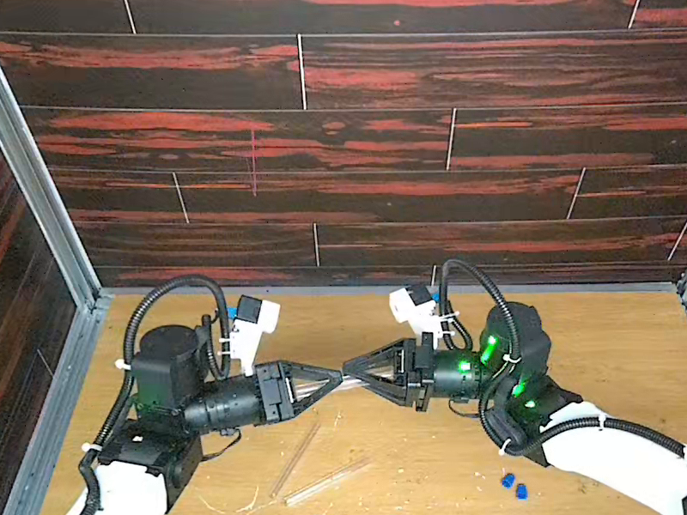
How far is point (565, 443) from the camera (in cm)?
61.5
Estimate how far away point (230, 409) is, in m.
0.668
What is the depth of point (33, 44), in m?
0.890
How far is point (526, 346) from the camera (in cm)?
63.8
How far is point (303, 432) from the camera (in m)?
1.019
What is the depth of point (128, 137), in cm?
98.2
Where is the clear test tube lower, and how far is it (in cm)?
(360, 468), 97.8 cm
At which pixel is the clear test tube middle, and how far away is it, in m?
(311, 436), 1.010 m
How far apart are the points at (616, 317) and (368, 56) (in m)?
0.654
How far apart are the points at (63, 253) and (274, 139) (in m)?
0.471
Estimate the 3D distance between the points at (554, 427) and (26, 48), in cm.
87.2
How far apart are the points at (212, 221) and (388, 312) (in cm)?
48.6
